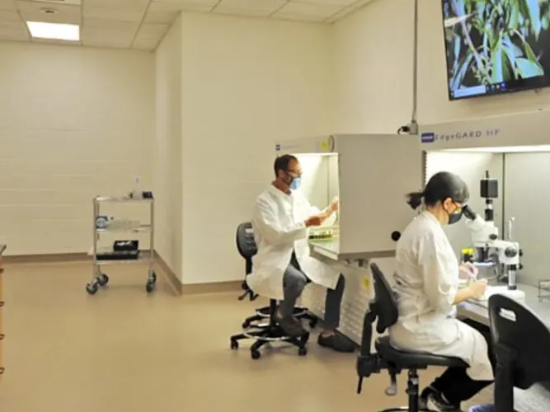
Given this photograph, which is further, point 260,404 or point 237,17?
point 237,17

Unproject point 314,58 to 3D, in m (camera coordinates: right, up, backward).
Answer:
(0.35, 1.27, -6.67)

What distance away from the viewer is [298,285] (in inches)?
177

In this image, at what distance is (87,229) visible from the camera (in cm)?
891

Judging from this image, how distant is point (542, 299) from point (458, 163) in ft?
2.63

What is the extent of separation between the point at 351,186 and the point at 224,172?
2539 mm

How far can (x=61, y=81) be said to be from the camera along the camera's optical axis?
8.59m

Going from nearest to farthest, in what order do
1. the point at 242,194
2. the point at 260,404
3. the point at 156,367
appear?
1. the point at 260,404
2. the point at 156,367
3. the point at 242,194

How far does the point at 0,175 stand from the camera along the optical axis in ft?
28.1

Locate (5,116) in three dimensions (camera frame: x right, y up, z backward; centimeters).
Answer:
(-277, 93, -851)

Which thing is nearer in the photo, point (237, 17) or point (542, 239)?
point (542, 239)

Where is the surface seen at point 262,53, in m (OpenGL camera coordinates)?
(-0.09, 1.28, -6.55)

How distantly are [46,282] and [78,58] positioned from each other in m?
2.49

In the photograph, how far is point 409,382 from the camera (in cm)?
298

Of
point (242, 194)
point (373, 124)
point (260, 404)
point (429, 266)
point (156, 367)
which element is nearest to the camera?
point (429, 266)

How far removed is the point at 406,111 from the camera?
16.8 ft

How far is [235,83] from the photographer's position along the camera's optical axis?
6.55m

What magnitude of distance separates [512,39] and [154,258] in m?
5.33

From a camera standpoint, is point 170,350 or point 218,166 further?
point 218,166

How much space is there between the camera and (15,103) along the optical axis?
28.0ft

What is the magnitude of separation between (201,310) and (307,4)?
246 cm

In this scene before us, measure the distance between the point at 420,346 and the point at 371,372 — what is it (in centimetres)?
21

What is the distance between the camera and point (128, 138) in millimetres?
8854
